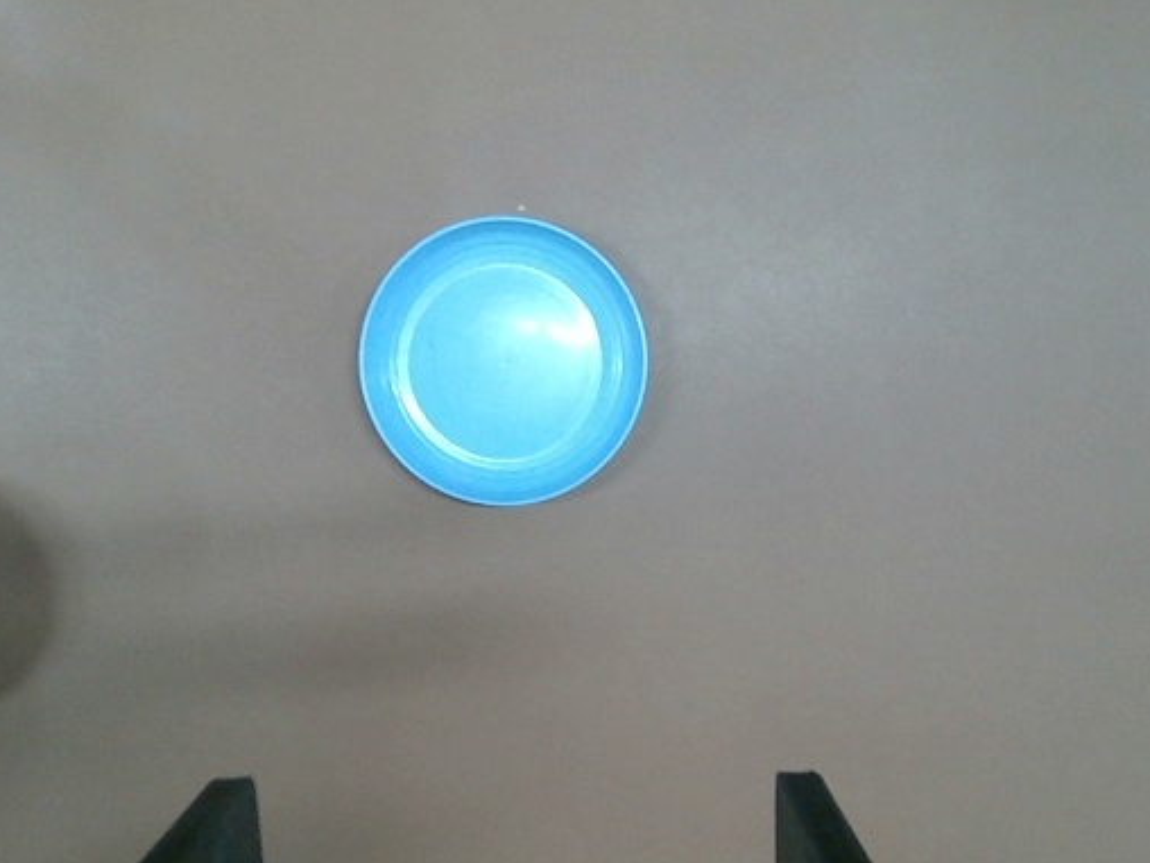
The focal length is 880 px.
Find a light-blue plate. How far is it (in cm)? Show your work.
Position in the image: (503, 347)
Edge pixels: (361, 361), (646, 361)
Size in pixels = 646 - 361 = 285 px
Real size ~ 19.5 cm
Depth = focal length * real size / size in pixels = 880 * 19.5 / 285 = 60.2 cm
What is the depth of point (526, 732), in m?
0.654
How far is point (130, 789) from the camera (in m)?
0.658
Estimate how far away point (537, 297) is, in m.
0.613
